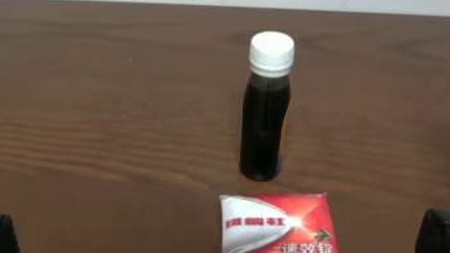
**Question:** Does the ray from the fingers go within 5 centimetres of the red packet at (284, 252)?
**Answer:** no

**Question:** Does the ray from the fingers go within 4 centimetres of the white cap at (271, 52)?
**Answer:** no

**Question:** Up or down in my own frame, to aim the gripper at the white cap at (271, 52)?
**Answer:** down

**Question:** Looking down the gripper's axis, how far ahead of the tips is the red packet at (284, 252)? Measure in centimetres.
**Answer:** 10

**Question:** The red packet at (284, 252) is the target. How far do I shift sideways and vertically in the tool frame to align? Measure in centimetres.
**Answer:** right 4 and down 12

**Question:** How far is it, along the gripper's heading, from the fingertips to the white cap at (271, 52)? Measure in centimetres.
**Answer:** 19

